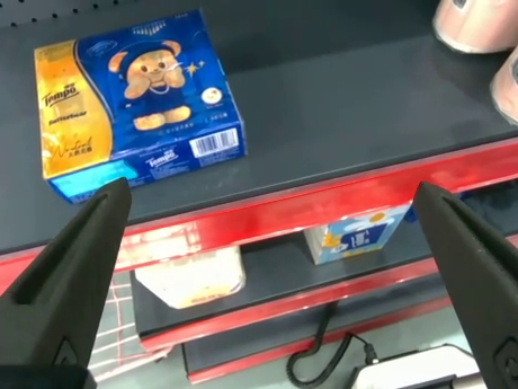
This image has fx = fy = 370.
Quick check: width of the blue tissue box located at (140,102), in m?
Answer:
0.16m
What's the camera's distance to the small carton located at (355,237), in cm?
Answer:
62cm
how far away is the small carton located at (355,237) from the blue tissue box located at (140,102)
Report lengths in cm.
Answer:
45cm
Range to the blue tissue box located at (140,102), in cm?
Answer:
30cm
